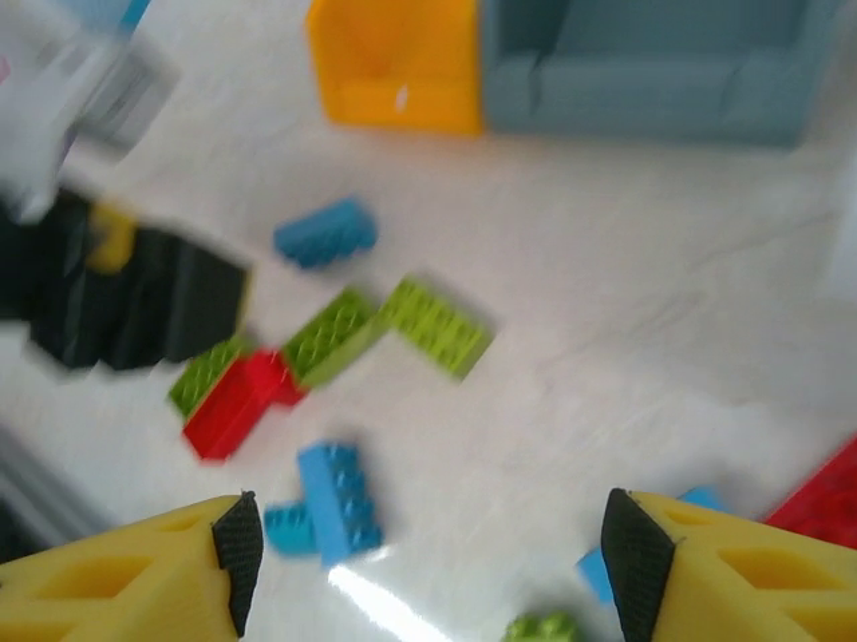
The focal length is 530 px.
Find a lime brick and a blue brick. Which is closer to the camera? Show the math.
Lime brick: pixel (206, 368), depth ≈ 35.8 cm
Blue brick: pixel (340, 507), depth ≈ 27.8 cm
Depths: 27.8 < 35.8
Closer: blue brick
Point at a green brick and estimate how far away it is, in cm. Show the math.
Pixel: (433, 321)
Opposite edges: (393, 293), (479, 357)
Size in pixels = √((479 - 393)² + (357 - 293)²) = 107 px
Real size ≈ 6.4 cm
Distance from the camera = focal length × real size / size in pixels = 530 × 6.4 / 107 = 31.7 cm
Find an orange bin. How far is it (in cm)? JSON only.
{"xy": [397, 60], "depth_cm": 39.4}
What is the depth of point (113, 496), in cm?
39.1
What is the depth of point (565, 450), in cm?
27.0
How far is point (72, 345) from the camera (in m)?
0.20
